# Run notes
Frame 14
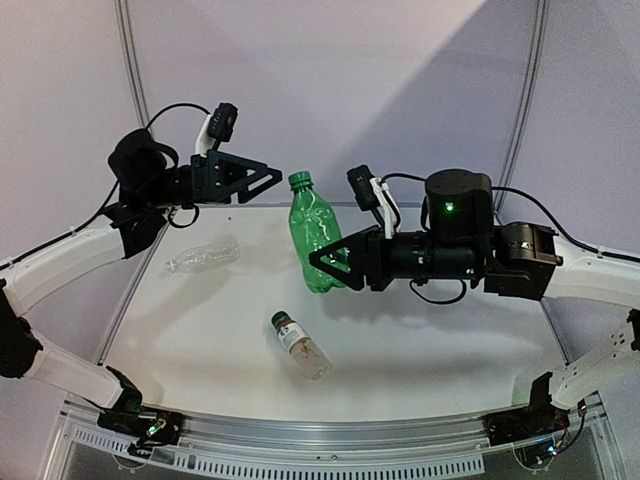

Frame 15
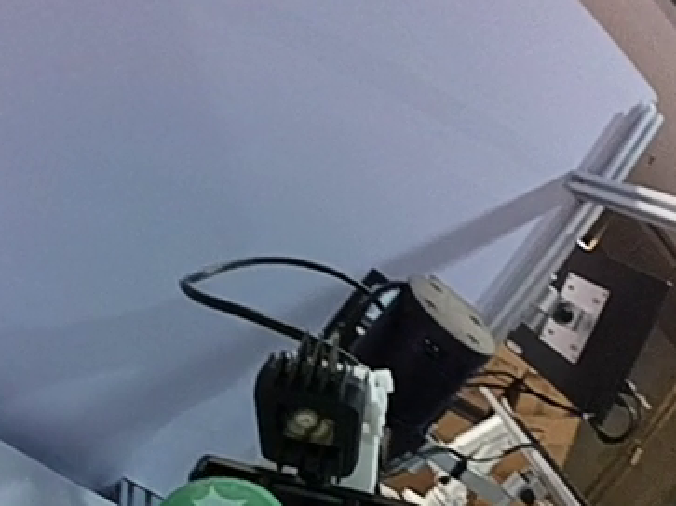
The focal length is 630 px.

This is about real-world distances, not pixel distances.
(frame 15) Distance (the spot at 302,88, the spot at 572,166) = 0.402 m
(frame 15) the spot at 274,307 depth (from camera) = 0.804 m
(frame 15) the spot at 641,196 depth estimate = 0.730 m
